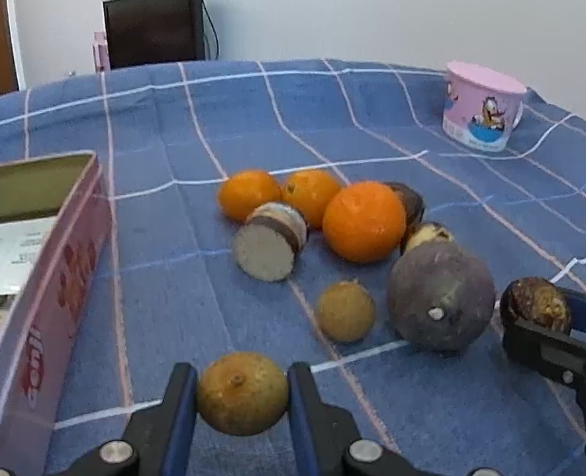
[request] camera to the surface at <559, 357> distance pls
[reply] approx. 0.130 metres
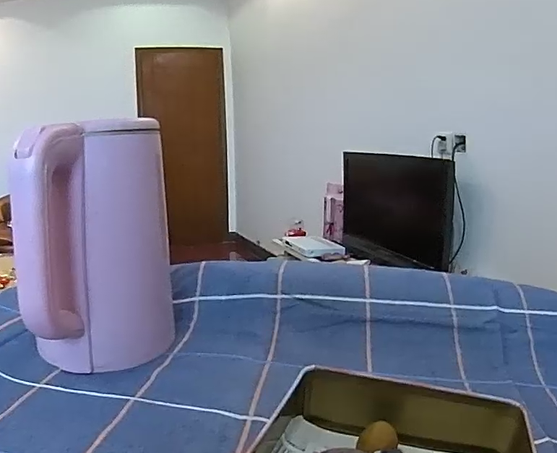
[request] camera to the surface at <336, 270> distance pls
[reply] approx. 0.463 metres
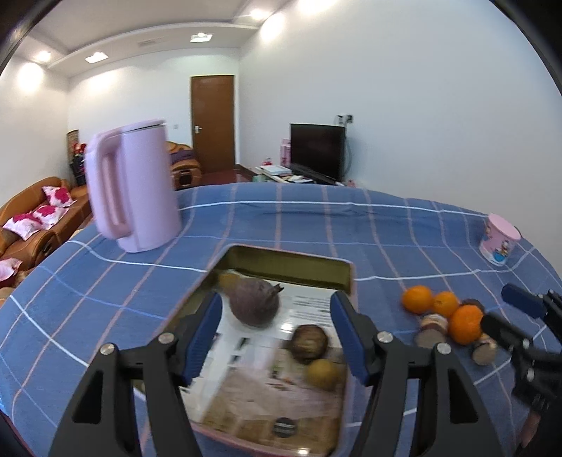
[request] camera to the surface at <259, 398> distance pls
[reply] approx. 0.139 metres
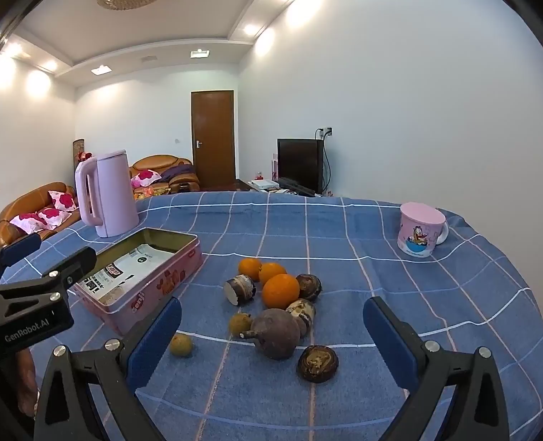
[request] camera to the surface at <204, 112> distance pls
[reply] approx. 3.941 metres
